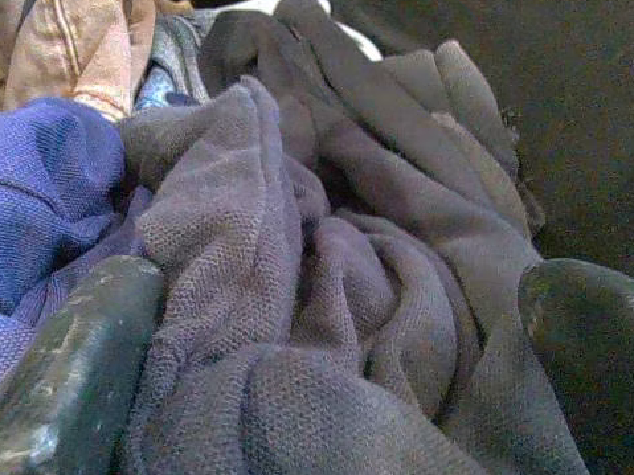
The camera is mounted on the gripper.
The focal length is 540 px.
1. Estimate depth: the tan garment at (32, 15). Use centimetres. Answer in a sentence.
The camera sees the tan garment at (32, 15) at a depth of 21.1 cm.
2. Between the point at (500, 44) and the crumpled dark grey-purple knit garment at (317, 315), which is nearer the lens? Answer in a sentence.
Weighing the crumpled dark grey-purple knit garment at (317, 315) against the point at (500, 44) for camera distance, the nearer is the crumpled dark grey-purple knit garment at (317, 315).
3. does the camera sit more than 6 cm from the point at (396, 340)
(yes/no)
Yes.
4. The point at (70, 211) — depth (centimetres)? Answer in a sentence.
The estimated depth of the point at (70, 211) from the camera is 12.8 cm.
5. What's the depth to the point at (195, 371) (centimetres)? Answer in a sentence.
From the look of it, the point at (195, 371) is 8.5 cm from the camera.
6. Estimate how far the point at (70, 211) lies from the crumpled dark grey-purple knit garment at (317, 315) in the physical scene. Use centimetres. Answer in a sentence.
The distance separating the crumpled dark grey-purple knit garment at (317, 315) and the point at (70, 211) is roughly 6.8 cm.
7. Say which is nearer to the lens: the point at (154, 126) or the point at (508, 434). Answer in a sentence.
Between the point at (154, 126) and the point at (508, 434), the one more in the foreground is the point at (508, 434).
